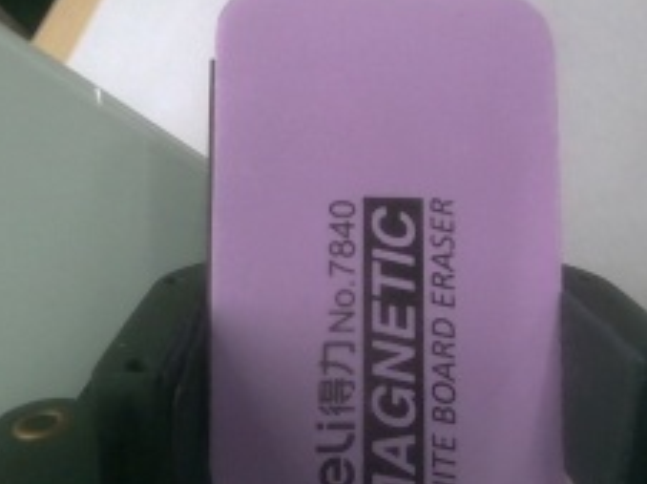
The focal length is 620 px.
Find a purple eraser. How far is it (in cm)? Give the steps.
Pixel: (387, 462)
Edges: (213, 297), (556, 297)
Span in the image = 556 - 213 = 343 px
True span ≈ 4.4 cm
Distance = focal length × true span / span in the image = 620 × 4.4 / 343 = 8.0 cm
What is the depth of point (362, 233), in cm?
8.0
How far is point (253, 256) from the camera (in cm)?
7.9
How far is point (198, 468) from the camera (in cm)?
7.3
